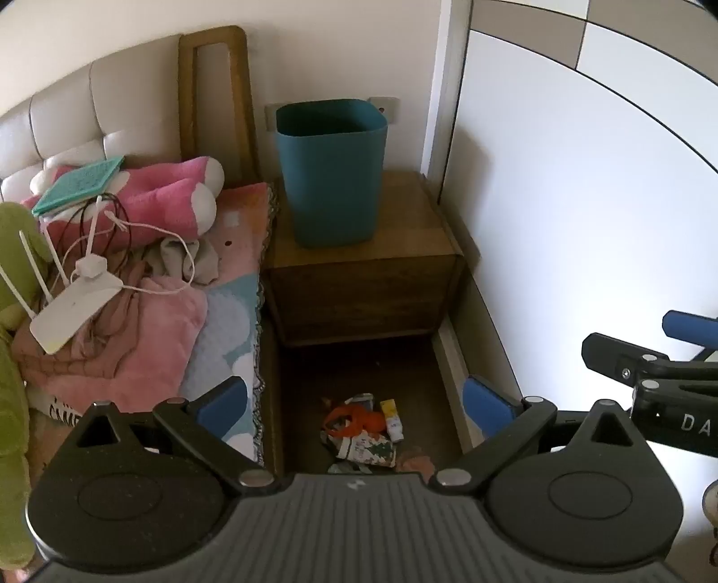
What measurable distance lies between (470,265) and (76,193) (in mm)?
986

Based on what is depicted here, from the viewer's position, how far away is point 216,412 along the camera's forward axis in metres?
0.105

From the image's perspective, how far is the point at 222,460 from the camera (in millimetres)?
65

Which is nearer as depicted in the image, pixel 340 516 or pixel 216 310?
pixel 340 516

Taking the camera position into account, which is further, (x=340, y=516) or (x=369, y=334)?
(x=369, y=334)

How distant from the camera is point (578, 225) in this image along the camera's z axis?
17.67 inches

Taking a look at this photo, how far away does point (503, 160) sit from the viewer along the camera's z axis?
63.0 cm

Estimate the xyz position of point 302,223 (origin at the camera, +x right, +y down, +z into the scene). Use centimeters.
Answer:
(-11.4, -16.2, 69.8)

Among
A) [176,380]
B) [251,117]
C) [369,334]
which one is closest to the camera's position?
[176,380]

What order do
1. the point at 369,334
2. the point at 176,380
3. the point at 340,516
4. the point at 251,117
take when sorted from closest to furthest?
the point at 340,516 < the point at 176,380 < the point at 251,117 < the point at 369,334

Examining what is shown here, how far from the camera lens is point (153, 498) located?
4.7 centimetres

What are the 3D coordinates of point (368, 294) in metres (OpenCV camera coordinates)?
(0.030, -0.012, 0.837)

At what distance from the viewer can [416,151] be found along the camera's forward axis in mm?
935

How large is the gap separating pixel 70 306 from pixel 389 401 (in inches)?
33.04

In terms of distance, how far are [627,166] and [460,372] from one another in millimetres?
755

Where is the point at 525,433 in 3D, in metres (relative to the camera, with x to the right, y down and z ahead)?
(0.044, 0.035, 0.074)

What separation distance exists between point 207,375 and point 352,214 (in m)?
0.428

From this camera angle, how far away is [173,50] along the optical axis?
52.0 cm

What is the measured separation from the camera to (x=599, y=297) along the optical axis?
42.2cm

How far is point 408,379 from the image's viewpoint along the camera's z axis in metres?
1.014

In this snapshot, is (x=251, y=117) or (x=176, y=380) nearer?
(x=176, y=380)

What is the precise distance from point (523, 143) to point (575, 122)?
158 mm

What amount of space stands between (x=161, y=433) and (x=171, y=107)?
81.8 cm
